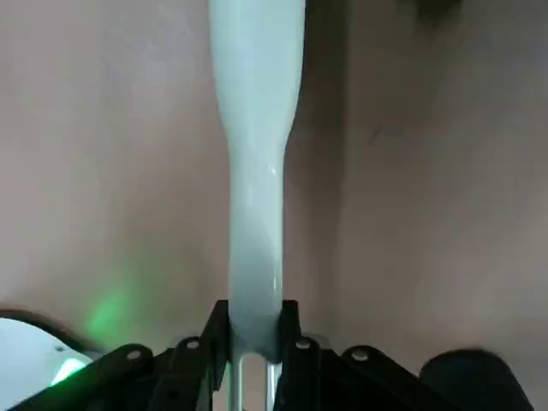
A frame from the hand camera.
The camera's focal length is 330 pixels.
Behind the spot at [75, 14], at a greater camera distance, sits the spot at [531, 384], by 5.5 inches.
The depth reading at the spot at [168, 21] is 8.6 inches.
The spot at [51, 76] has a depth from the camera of 9.6 inches.
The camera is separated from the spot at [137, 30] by 8.8 inches.
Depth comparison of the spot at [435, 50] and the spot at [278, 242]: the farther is the spot at [435, 50].
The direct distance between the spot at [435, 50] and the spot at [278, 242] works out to 6.7 inches.
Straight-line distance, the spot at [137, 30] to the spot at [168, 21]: 0.9 inches.
